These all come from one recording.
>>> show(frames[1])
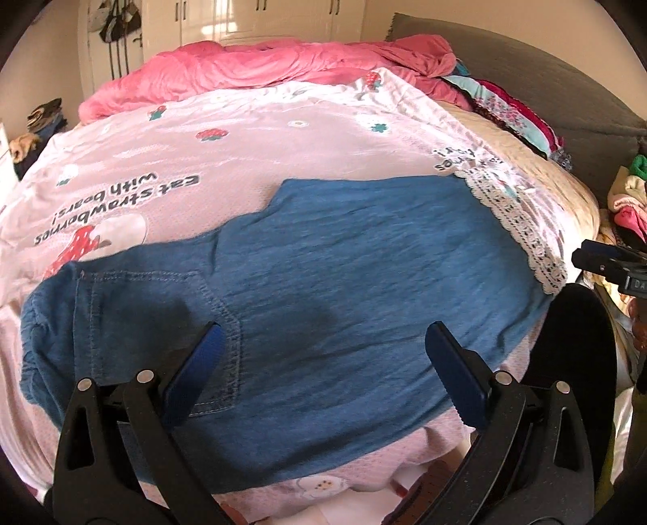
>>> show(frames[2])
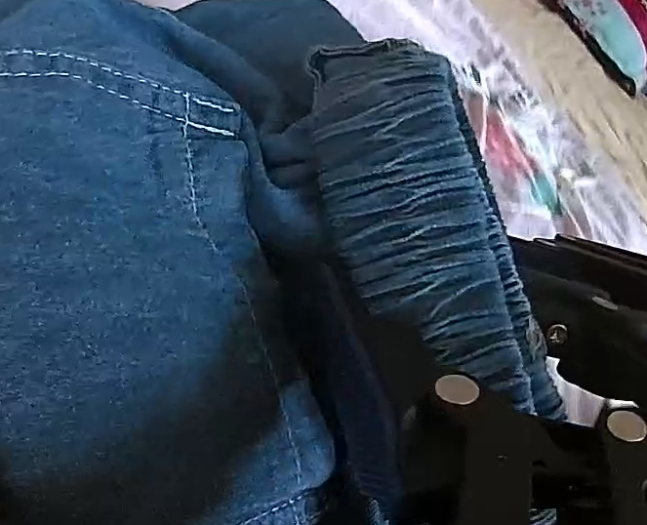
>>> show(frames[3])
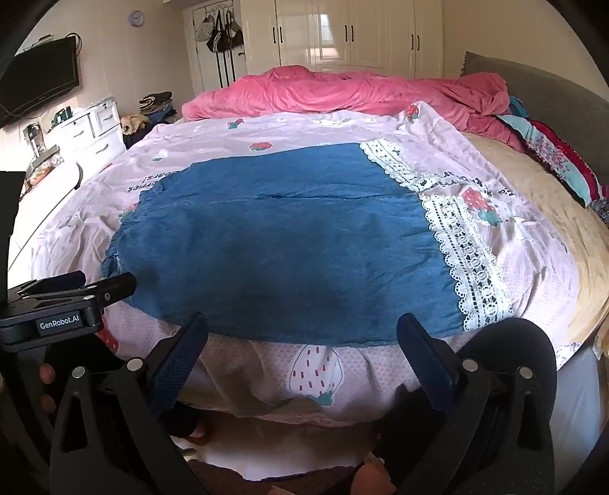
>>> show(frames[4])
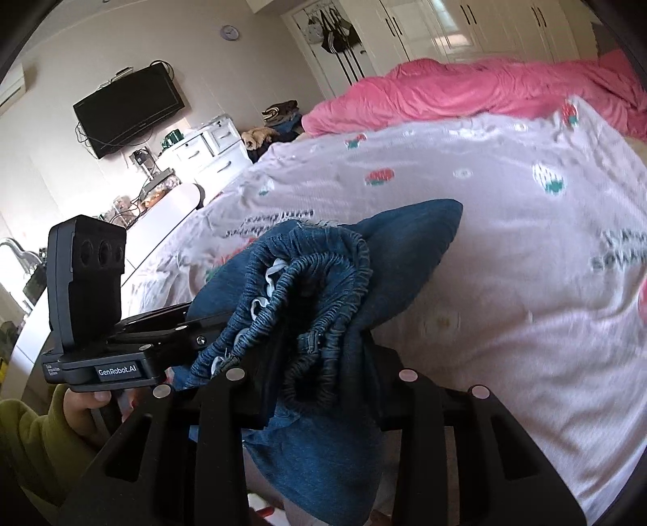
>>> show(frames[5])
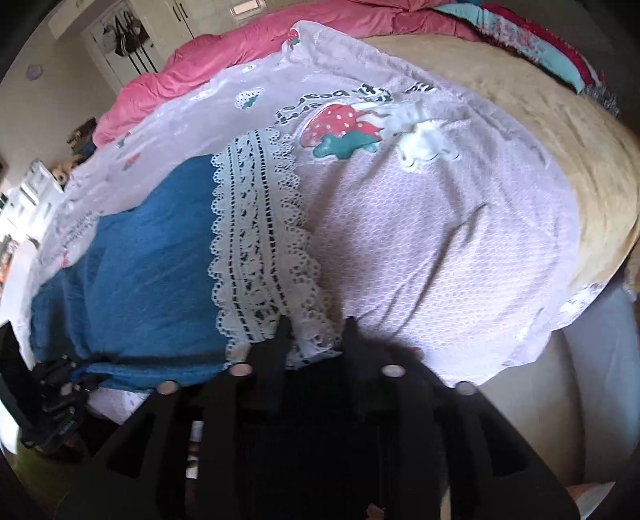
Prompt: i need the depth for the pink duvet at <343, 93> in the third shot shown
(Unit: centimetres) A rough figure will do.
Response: ~76 cm

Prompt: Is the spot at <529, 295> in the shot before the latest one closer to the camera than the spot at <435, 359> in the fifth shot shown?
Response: no

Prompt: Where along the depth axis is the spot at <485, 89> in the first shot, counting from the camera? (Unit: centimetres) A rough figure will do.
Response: ~79 cm

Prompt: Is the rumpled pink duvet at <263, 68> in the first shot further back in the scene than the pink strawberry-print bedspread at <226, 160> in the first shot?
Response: yes

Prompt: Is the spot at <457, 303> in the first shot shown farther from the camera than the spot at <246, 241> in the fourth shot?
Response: no

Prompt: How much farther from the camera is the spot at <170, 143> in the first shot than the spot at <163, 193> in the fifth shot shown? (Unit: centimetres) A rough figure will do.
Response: 11 cm

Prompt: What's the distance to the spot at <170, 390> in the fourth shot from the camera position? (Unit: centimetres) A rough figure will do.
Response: ~6 cm

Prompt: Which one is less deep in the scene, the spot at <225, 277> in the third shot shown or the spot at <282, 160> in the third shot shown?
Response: the spot at <225, 277> in the third shot shown

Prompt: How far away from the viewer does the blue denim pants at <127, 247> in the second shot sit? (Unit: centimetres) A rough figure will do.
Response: ~10 cm

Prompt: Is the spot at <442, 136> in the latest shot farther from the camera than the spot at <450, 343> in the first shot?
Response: yes

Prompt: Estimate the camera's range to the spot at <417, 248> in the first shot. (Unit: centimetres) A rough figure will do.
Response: ~20 cm

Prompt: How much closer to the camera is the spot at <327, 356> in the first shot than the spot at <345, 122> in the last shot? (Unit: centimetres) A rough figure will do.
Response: 7 cm

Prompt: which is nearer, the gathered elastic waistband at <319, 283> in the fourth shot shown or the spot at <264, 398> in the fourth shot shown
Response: the spot at <264, 398> in the fourth shot shown

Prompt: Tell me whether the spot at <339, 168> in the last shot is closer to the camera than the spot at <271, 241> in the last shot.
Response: no

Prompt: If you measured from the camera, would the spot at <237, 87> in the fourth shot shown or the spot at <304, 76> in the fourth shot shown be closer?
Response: the spot at <237, 87> in the fourth shot shown

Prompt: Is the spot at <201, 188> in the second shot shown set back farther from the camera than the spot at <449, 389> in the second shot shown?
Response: yes

